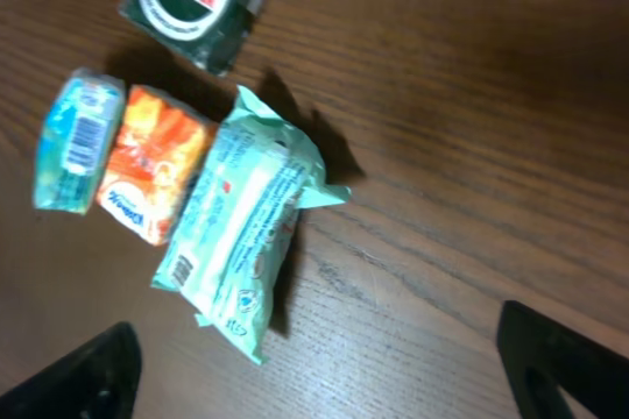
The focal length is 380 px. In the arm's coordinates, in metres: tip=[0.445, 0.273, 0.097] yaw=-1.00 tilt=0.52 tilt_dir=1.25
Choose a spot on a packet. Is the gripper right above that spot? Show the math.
Packet: pixel (164, 139)
Spot straight below the gripper: (377, 271)
Error right in the picture: about -0.104 m
Error up in the picture: about 0.066 m
Picture right, in the arm's axes = (cos(yaw), sin(yaw)) = (cos(-1.00), sin(-1.00)) = (0.540, -0.841)
Picture up, in the arm's axes = (-sin(yaw), cos(yaw)) = (0.841, 0.540)
Move = error right * picture right + error up * picture up = -0.104 * (0.540, -0.841) + 0.066 * (0.841, 0.540) = (-0.001, 0.123) m
Goal = tip + move = (0.445, 0.273) + (-0.001, 0.123) = (0.444, 0.396) m
Length of the move = sqrt((-0.001)^2 + 0.123^2) = 0.123 m
Lined up (within 0.02 m)? 0.123 >= 0.02, so no
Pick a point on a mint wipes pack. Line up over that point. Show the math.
Mint wipes pack: pixel (260, 182)
Spot straight below the gripper: (377, 271)
Error right in the picture: about -0.048 m
Error up in the picture: about 0.044 m
Picture right, in the arm's axes = (cos(yaw), sin(yaw)) = (cos(-1.00), sin(-1.00)) = (0.540, -0.841)
Picture up, in the arm's axes = (-sin(yaw), cos(yaw)) = (0.841, 0.540)
Move = error right * picture right + error up * picture up = -0.048 * (0.540, -0.841) + 0.044 * (0.841, 0.540) = (0.011, 0.064) m
Goal = tip + move = (0.445, 0.273) + (0.011, 0.064) = (0.456, 0.337) m
Length of the move = sqrt(0.011^2 + 0.064^2) = 0.065 m
Lined up already (within 0.02 m)? 0.065 >= 0.02, so no
